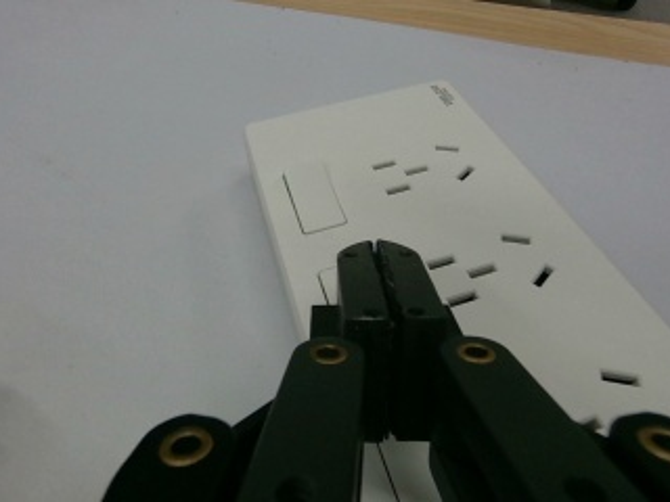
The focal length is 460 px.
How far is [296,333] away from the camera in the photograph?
141 mm

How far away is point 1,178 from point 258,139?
0.126m

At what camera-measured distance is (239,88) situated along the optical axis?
23.5 cm

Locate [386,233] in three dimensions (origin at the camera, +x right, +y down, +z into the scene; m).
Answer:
(0.015, -0.005, 0.133)

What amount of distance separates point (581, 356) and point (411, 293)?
0.052 meters

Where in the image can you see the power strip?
(520, 210)

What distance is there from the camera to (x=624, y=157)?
183 millimetres

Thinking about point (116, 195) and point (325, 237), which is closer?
point (325, 237)

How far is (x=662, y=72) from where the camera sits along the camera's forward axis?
0.220 meters

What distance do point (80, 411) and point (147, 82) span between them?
0.598 feet

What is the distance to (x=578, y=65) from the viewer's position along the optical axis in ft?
0.747

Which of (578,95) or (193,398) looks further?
(578,95)

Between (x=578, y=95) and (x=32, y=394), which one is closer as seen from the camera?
(x=32, y=394)

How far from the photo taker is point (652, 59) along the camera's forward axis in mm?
265

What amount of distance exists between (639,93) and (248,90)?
188 millimetres

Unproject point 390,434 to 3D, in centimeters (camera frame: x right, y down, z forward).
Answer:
(1.0, 3.2, 8.0)

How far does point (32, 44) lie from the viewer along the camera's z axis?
0.938 feet

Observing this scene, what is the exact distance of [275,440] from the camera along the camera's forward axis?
0.054 meters
